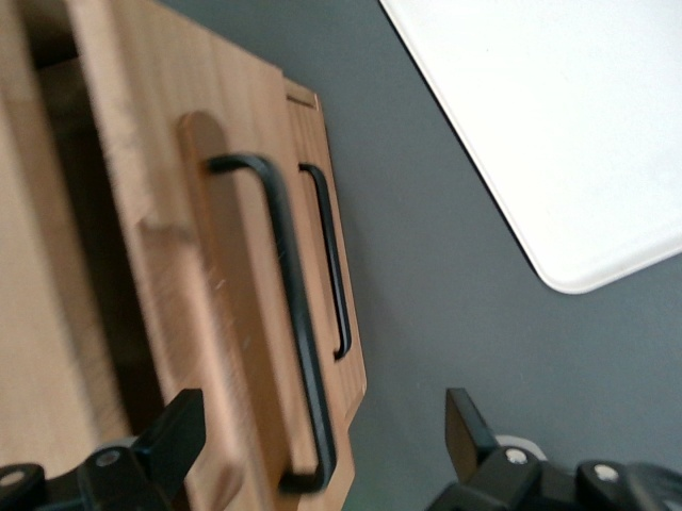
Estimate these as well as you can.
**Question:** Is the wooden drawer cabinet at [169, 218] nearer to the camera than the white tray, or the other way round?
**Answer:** the wooden drawer cabinet

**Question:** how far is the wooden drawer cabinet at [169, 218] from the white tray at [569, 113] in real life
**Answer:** 36.8 centimetres

